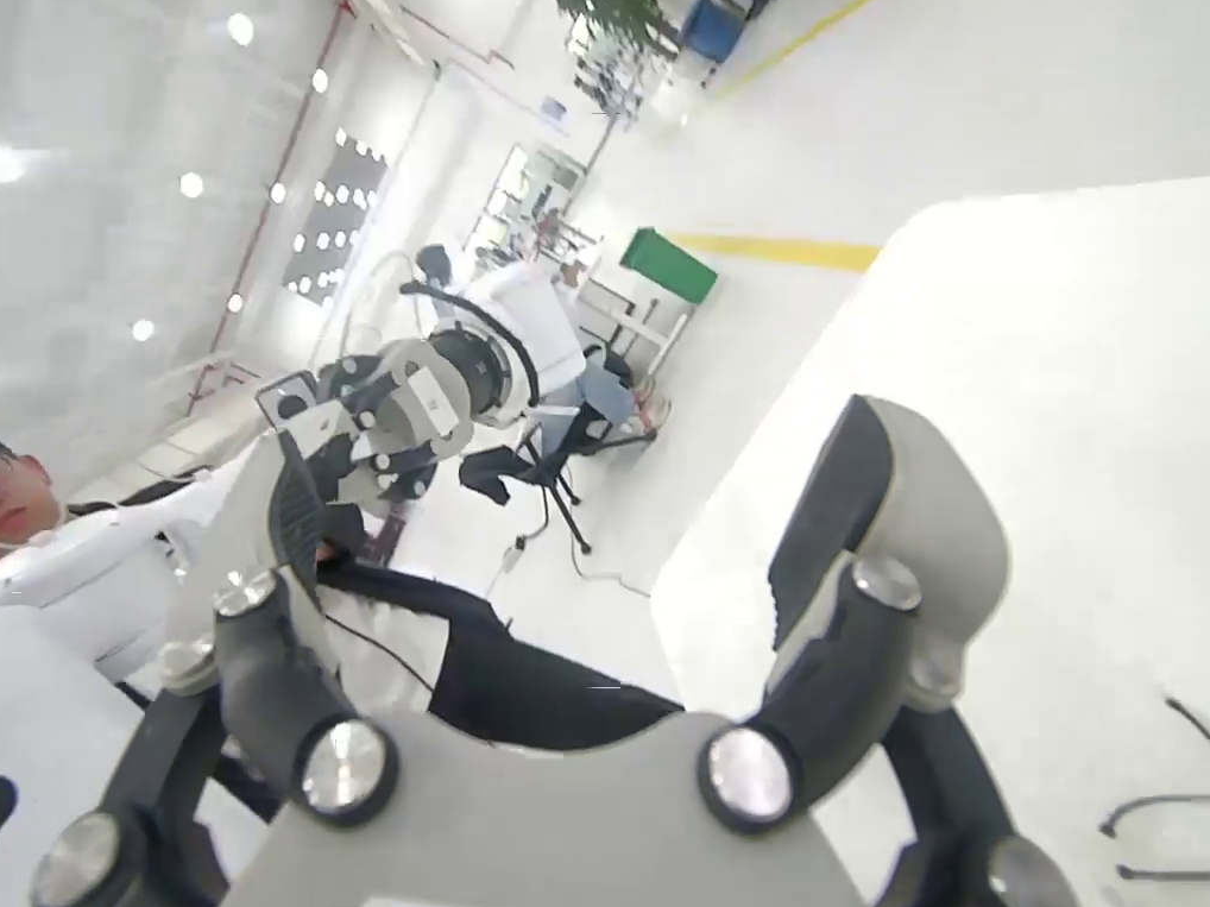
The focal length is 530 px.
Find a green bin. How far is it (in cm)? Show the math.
Position in the image: (651, 253)
Edge pixels: (630, 243), (710, 288)
Apparent size = √((710 - 630)² + (288 - 243)²) = 92 px
Physical size ≈ 50.6 cm
Distance = focal length × physical size / apparent size = 530 × 50.6 / 92 = 291.5 cm
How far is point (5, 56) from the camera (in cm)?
455.4
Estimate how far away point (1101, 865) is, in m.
0.25
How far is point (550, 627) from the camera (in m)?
2.79
